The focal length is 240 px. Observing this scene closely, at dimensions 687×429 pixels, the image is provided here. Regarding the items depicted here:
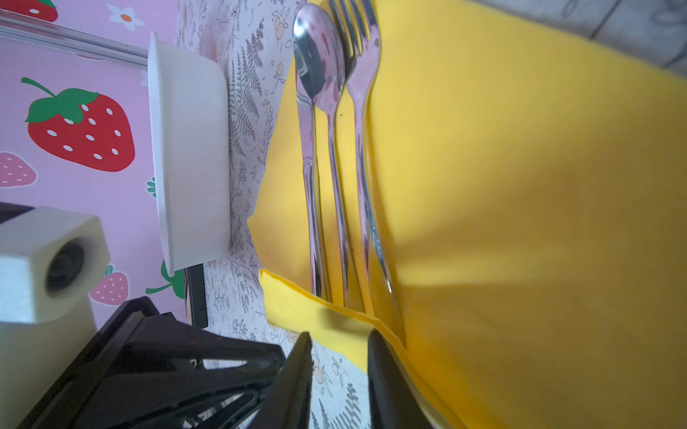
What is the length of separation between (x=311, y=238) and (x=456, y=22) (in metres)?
0.119

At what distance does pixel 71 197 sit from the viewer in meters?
0.518

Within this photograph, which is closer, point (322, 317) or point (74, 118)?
point (322, 317)

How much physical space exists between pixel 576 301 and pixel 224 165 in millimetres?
297

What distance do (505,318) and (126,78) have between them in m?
0.875

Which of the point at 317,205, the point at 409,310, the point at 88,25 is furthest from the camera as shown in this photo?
the point at 88,25

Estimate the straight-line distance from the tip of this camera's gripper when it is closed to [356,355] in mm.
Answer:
28

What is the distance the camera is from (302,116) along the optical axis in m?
0.151

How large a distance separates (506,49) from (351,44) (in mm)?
68

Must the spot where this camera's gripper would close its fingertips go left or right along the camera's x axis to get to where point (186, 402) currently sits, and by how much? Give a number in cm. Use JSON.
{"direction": "left", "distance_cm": 6.9}

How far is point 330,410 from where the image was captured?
6.16 inches

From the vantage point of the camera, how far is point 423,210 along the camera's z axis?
0.092 m

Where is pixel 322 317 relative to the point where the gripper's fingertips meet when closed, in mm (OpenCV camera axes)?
(-6, -7, 7)

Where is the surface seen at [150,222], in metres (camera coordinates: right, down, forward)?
(-0.469, 0.031, 0.596)

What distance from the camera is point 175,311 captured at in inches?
23.60

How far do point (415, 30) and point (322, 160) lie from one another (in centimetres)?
7.3

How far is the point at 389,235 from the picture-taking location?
104 mm

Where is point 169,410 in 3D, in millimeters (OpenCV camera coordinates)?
(-76, 84, 107)

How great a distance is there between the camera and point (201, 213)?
0.872 feet

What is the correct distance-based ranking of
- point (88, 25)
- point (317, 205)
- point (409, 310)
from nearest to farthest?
point (409, 310)
point (317, 205)
point (88, 25)

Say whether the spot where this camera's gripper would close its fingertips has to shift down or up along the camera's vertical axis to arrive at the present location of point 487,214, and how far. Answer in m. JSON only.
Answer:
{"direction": "up", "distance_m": 0.049}

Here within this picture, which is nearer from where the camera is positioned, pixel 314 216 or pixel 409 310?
pixel 409 310

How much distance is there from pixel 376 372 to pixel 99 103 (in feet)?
2.682

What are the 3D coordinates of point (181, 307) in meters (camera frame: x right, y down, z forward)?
(-0.400, 0.234, 0.608)

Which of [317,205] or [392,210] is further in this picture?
[317,205]

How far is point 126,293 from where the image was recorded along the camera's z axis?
1.804ft

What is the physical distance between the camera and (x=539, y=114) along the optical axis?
64 mm
